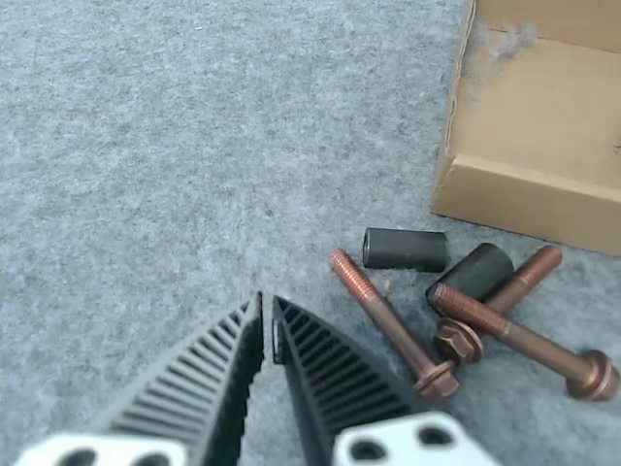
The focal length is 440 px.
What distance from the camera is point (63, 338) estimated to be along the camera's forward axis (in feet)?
0.585

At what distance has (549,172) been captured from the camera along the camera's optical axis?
207 millimetres

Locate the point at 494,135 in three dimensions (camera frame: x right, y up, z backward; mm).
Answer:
(92, 52, -218)

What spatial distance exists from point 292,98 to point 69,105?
122mm

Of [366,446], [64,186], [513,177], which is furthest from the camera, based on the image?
[64,186]

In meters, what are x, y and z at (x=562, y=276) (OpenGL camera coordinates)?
(0.104, -0.015, -0.181)

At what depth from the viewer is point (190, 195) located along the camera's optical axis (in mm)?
208

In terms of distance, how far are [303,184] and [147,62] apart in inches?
4.89

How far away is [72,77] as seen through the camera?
9.82 inches

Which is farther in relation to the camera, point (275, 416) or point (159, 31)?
point (159, 31)

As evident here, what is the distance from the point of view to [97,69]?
0.251m

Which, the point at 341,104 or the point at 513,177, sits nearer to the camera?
the point at 513,177

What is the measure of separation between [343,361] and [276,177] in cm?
12.6

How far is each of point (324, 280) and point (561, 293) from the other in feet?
0.314

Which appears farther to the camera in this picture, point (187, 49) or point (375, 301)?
point (187, 49)

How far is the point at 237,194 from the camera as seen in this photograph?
0.680 feet

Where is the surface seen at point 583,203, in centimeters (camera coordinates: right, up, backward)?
(10.0, 1.3, -16.0)

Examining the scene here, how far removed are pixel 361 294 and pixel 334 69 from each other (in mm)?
135

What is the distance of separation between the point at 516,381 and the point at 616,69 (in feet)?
0.592

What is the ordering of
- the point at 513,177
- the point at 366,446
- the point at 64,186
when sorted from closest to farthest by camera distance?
the point at 366,446
the point at 513,177
the point at 64,186

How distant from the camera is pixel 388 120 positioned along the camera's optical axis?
22.5 centimetres

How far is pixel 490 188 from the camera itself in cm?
17.0

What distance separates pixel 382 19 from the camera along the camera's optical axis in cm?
25.9
